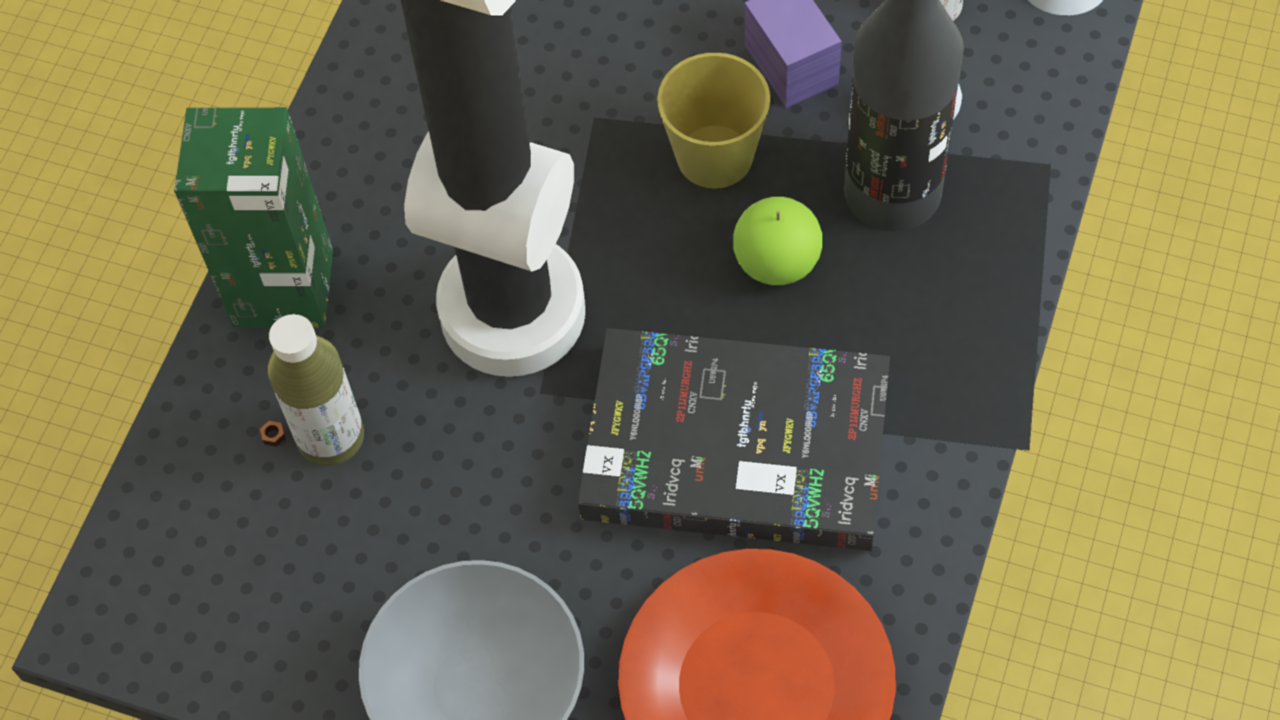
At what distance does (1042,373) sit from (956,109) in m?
1.035

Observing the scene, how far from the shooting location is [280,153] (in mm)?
1480

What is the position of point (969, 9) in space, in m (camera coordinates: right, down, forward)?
(0.269, -0.286, 1.752)

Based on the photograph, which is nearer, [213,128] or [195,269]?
[213,128]

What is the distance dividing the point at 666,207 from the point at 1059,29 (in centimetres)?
35.8

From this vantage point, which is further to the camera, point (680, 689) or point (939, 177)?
point (939, 177)

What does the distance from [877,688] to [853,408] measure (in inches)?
8.22

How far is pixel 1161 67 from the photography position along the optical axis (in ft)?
9.370

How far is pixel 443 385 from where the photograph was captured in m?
1.608

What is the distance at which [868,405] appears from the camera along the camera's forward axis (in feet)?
5.096

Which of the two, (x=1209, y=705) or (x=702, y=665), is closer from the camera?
(x=702, y=665)

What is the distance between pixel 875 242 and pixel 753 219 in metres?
0.111

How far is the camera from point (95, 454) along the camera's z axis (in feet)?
8.695

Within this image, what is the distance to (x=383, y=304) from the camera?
5.392 feet

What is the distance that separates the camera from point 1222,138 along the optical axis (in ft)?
9.182

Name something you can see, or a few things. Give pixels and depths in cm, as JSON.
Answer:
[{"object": "cup", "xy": [714, 114], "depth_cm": 169.3}, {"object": "bottle", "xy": [313, 393], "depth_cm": 148.4}]

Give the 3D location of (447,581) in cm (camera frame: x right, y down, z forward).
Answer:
(-13.4, 15.4, 149.6)

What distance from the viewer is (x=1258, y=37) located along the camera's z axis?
113.08 inches
